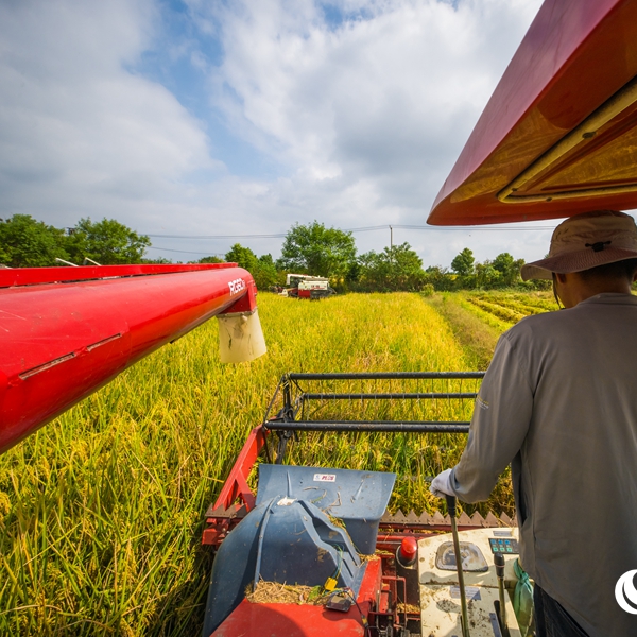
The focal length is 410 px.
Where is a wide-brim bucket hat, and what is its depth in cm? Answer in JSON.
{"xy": [596, 246], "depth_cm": 96.8}
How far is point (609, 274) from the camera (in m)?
0.939
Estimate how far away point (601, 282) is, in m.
0.943
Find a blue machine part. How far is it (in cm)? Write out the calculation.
Pixel: (333, 496)
Endpoints: (260, 472), (384, 511)
Apparent size = sqrt((384 - 260)**2 + (511 - 472)**2) = 130 px
Actual size ~ 51.4 cm
Depth = focal length * actual size / apparent size = 410 * 51.4 / 130 = 162.1 cm
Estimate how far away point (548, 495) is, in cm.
89.2
